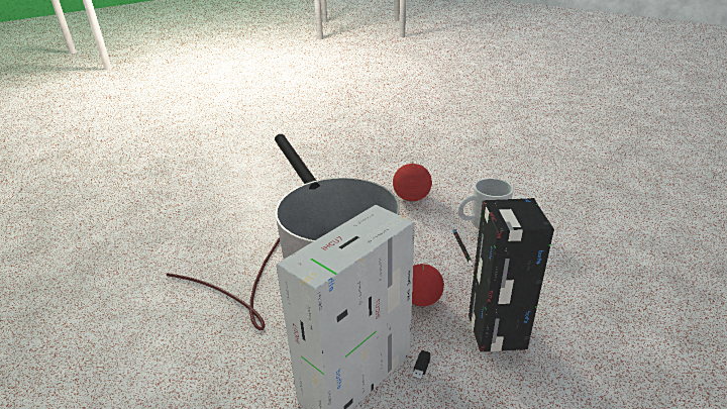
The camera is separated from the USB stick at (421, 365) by 64.6 centimetres.
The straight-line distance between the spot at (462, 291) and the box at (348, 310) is 31.6 centimetres.
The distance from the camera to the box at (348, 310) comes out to 51.9 centimetres.
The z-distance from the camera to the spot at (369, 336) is 57.0 centimetres.
